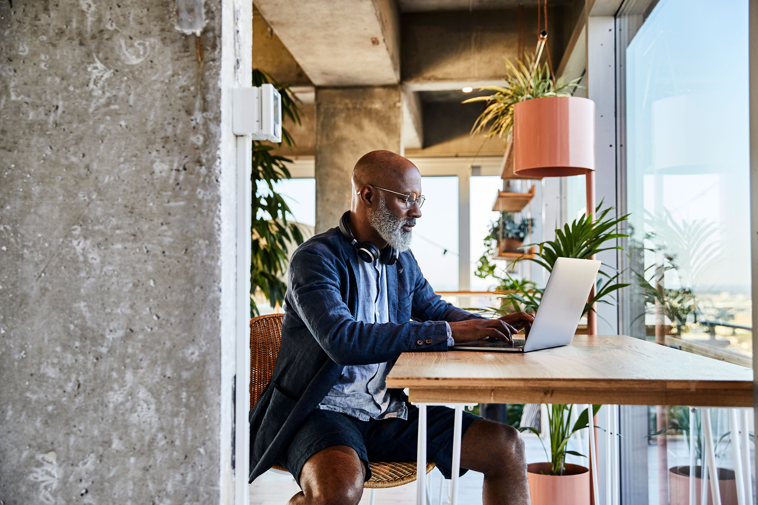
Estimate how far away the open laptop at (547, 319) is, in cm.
153.6
